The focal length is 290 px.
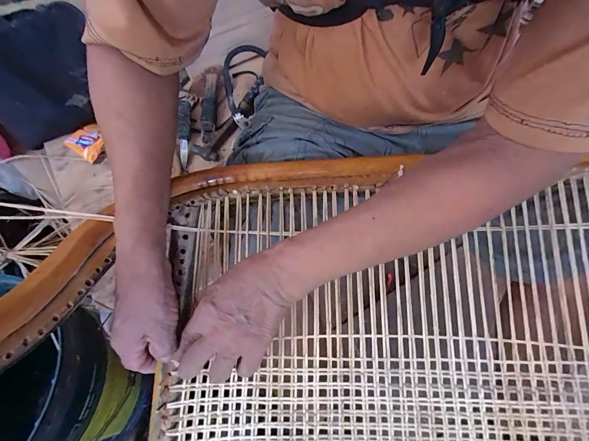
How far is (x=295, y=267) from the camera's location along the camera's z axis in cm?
26.0

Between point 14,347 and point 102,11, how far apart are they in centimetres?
27.4

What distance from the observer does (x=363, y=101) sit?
327 millimetres

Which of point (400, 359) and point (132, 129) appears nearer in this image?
point (132, 129)

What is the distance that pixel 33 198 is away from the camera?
26.68 inches

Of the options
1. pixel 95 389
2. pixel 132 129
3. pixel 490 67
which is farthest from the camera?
pixel 95 389

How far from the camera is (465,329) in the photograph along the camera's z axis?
1.006ft

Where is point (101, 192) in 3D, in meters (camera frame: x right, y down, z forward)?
(-0.324, -0.047, 0.487)

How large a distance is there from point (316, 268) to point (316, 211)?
0.330 ft

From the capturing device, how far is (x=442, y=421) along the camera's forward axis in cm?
29.2

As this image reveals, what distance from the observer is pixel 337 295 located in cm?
32.3

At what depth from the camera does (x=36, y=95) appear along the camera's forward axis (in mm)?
478

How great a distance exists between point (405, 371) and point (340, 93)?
31.1cm

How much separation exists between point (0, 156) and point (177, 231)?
0.529 m

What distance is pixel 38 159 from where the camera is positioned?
1.951ft

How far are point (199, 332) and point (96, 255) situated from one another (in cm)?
13.5

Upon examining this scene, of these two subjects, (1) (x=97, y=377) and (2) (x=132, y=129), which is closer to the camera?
(2) (x=132, y=129)

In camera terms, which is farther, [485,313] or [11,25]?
[11,25]

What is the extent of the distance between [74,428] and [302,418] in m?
0.322

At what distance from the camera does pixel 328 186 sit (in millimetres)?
352

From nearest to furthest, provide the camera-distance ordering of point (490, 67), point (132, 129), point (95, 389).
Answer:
point (132, 129)
point (490, 67)
point (95, 389)

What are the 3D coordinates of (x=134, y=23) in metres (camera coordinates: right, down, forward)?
(-0.127, -0.156, 0.229)

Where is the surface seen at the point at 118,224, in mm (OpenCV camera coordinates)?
(-159, 4, 262)
